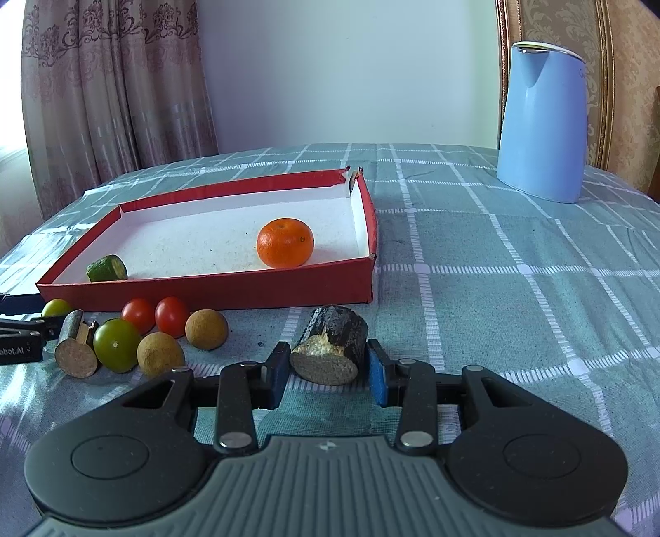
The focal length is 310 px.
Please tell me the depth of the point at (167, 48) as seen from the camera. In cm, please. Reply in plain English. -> That's 91.2cm.
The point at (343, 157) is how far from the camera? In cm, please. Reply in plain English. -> The point at (343, 157) sits about 53.1cm away.
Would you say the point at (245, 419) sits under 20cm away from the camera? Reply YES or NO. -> YES
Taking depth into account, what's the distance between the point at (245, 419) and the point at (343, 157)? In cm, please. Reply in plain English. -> About 53.0cm.
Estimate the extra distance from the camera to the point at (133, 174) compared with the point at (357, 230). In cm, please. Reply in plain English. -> Roughly 40.8cm farther from the camera.
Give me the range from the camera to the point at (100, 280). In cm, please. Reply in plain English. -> Roughly 21.8cm.
